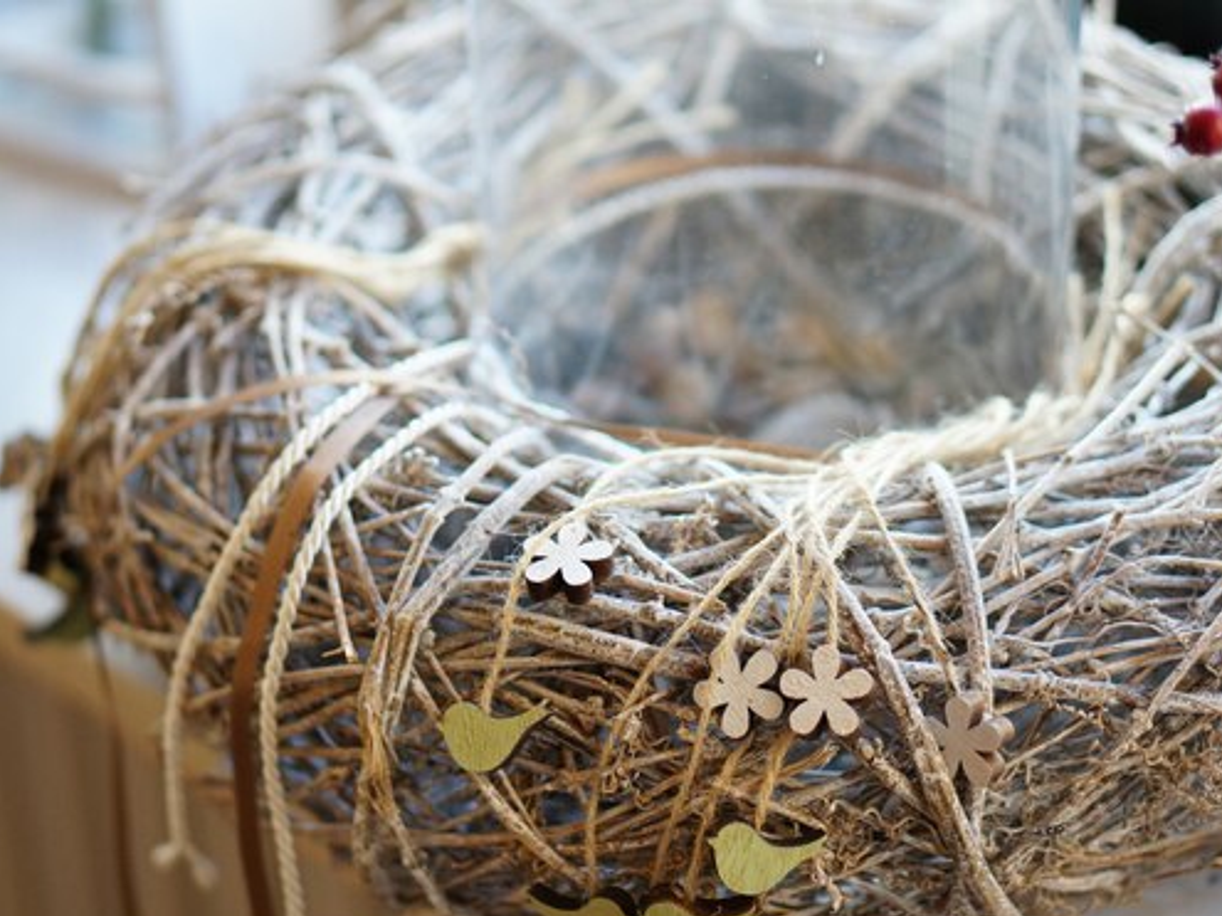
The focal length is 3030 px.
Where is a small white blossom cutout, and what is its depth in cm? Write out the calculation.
Location: (569, 564)
Endpoints: (527, 581), (611, 546)
Apparent span = √((611 - 527)² + (581 - 546)²) = 91 px
Physical span ≈ 2.0 cm
Depth = focal length · physical span / apparent span = 3030 · 2.0 / 91 = 66.6 cm
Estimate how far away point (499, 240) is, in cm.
89.3
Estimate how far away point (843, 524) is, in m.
0.691
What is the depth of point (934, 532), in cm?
70.2
